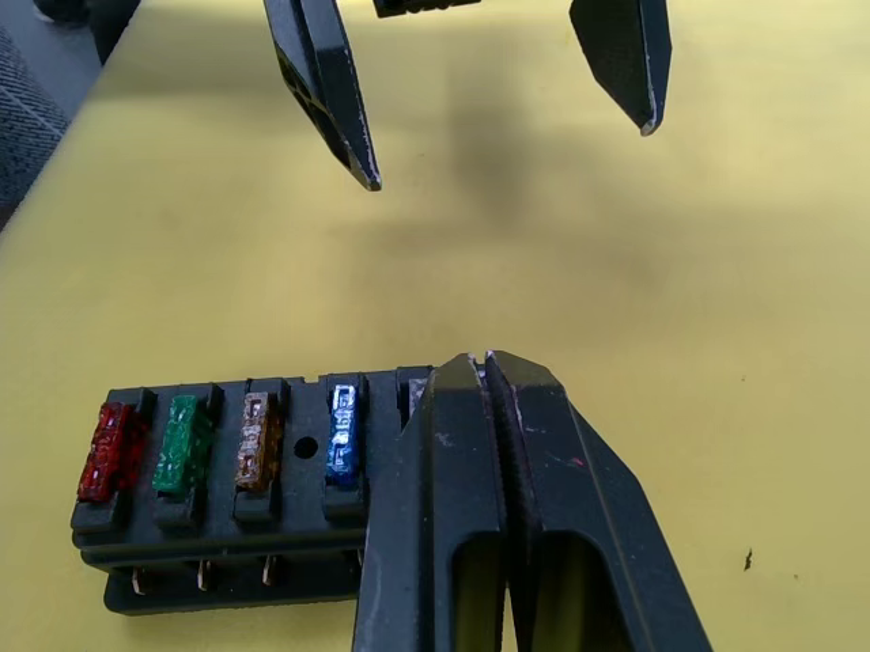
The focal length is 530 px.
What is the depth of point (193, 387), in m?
0.13
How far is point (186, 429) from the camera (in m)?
0.12
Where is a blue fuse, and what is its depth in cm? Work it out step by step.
Pixel: (343, 455)
Edges: (342, 385), (342, 486)
Apparent span = 486 - 385 = 101 px
Actual span ≈ 2.3 cm
Depth = focal length * actual span / apparent span = 530 * 2.3 / 101 = 12.1 cm
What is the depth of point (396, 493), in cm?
6.4
